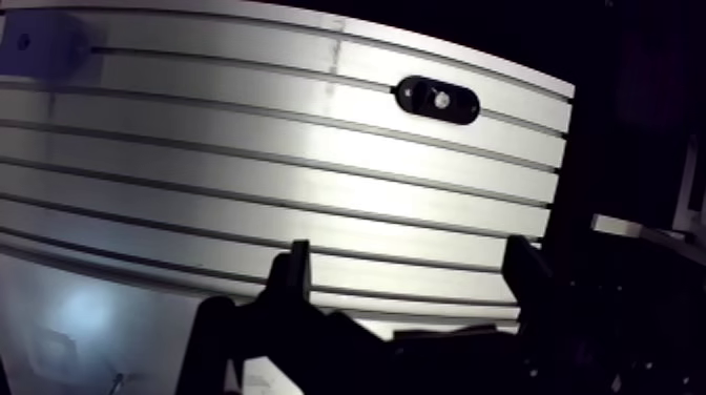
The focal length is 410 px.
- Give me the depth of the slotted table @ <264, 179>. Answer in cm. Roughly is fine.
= 45
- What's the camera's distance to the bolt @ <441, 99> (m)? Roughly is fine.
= 0.41
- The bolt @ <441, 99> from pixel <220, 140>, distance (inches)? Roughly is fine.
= 10
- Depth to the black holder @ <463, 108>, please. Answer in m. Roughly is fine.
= 0.43
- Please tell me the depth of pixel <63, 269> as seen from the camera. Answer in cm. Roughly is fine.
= 43
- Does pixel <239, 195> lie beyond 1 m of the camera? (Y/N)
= N.
